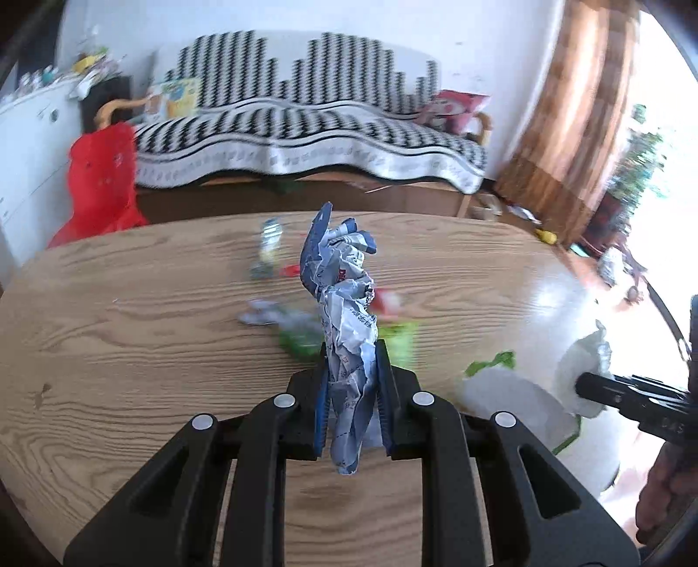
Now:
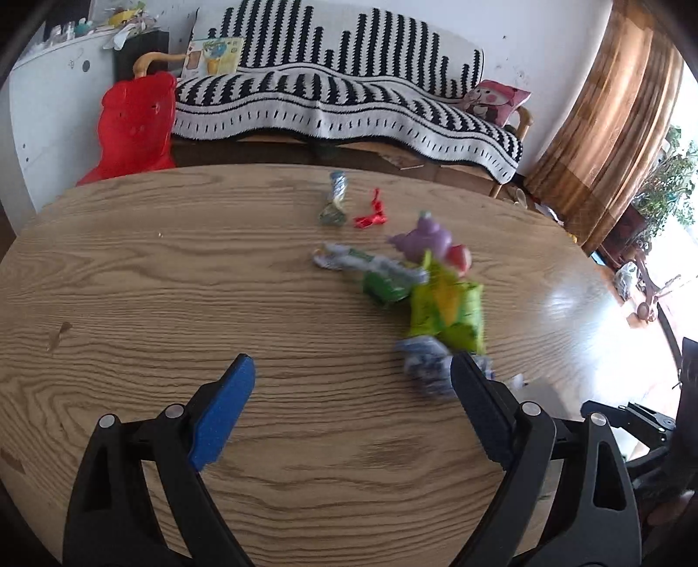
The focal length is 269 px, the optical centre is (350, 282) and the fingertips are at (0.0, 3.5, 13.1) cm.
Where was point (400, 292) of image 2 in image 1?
[312, 347]
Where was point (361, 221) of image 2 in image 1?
[291, 270]
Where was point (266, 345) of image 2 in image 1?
[201, 402]
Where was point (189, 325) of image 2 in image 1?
[141, 386]
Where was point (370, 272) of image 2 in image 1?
[284, 329]
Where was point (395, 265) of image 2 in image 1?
[306, 320]
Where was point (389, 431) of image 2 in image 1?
[315, 479]
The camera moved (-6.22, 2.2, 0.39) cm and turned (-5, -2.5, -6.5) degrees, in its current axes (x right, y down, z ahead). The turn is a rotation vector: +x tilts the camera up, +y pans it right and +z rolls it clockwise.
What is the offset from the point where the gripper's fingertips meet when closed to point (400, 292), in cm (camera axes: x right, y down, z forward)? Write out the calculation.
In image 1: (312, 347)
Lens distortion: small
With the camera's turn undone = (312, 347) rotated by (5, 2.5, 6.5) degrees = (319, 318)
Parallax in x = 319 − 400 = -81 px
Pixels from centre = 319 − 350 = -31 px
Depth = (focal length × move right − pixels from centre × move ahead) ÷ parallax = (269 × (-6.22) − (-31) × 0.39) ÷ (-81) = (-1673.18 − (-12.09)) ÷ (-81) = -1661.09 ÷ (-81) = 20.5 cm
Right of the camera = (x − centre x) × depth ÷ focal length = (400 − 350) × 20.5 ÷ 269 = 3.8 cm
Down from the camera = (y − centre y) × depth ÷ focal length = (292 − 282) × 20.5 ÷ 269 = 0.8 cm
From the fingertips = (right, down, depth) − fingertips = (3.8, 0.8, 20.5) − (0.0, 3.5, 13.1) = (3.8, -2.7, 7.4) cm
Between the fingers? no
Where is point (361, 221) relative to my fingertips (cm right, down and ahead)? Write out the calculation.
In image 1: (291, 270)
Lens distortion: small
With the camera's turn undone = (291, 270) rotated by (5, 2.5, 6.5) degrees = (306, 241)
Parallax in x = 306 − 361 = -55 px
Pixels from centre = 306 − 350 = -44 px
Depth = (focal length × move right − pixels from centre × move ahead) ÷ parallax = (269 × (-6.22) − (-44) × 0.39) ÷ (-55) = (-1673.18 − (-17.16)) ÷ (-55) = -1656.02 ÷ (-55) = 30.1 cm
Right of the camera = (x − centre x) × depth ÷ focal length = (361 − 350) × 30.1 ÷ 269 = 1.2 cm
Down from the camera = (y − centre y) × depth ÷ focal length = (221 − 282) × 30.1 ÷ 269 = -6.8 cm
From the fingertips = (right, down, depth) − fingertips = (1.2, -6.8, 30.1) − (0.0, 3.5, 13.1) = (1.2, -10.3, 17.0) cm
Between the fingers? no
